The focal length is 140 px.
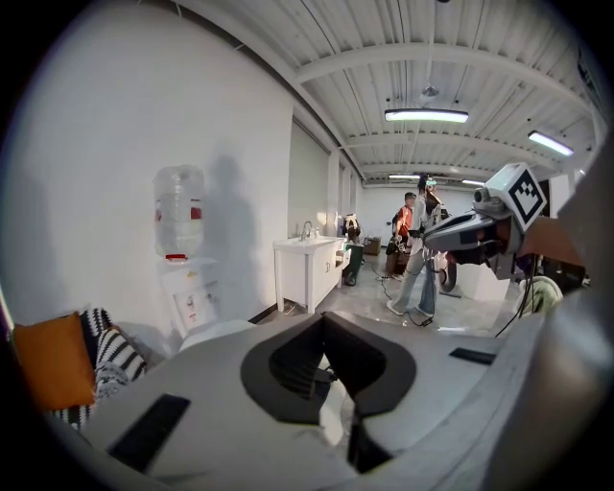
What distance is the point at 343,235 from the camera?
128.91 inches

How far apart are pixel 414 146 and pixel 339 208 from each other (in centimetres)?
219.5

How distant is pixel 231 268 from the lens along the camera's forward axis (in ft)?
3.486

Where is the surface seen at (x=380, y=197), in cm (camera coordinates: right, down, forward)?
(211.9, -144.8, 441.5)

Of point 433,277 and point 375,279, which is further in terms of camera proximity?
point 375,279

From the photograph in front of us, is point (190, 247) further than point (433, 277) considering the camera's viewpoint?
No

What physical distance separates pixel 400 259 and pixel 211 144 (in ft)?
10.956

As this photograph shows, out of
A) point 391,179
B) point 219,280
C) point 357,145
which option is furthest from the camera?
point 391,179

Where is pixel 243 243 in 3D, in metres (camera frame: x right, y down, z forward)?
(-0.613, 0.016, 1.153)

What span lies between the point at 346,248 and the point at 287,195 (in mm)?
1138

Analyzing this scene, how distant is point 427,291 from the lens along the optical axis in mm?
1374

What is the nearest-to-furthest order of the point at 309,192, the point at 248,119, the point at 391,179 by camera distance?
the point at 248,119
the point at 309,192
the point at 391,179

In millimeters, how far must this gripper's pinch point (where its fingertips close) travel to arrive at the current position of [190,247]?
784

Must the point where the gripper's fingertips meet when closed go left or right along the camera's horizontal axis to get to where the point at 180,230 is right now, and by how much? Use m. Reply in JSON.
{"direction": "left", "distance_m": 0.633}

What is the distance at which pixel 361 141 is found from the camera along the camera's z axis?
2.612 m

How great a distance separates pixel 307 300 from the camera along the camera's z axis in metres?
1.391

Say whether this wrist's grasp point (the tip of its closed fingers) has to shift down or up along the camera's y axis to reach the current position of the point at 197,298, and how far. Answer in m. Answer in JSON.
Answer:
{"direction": "down", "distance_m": 0.236}

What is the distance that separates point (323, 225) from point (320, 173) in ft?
3.442

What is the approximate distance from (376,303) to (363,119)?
298.0cm

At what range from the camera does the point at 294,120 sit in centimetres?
171.9

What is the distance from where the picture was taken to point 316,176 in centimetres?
247.8

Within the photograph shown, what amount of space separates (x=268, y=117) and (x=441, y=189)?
16.410 feet

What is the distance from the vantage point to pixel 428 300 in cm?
135.7

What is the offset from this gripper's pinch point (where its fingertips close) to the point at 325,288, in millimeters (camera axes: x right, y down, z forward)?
(114, 509, 1570)

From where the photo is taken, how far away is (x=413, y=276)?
143.4cm

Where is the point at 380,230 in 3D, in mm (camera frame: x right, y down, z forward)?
(2140, -349, 4554)

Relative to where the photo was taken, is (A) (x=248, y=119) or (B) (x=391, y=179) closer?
(A) (x=248, y=119)
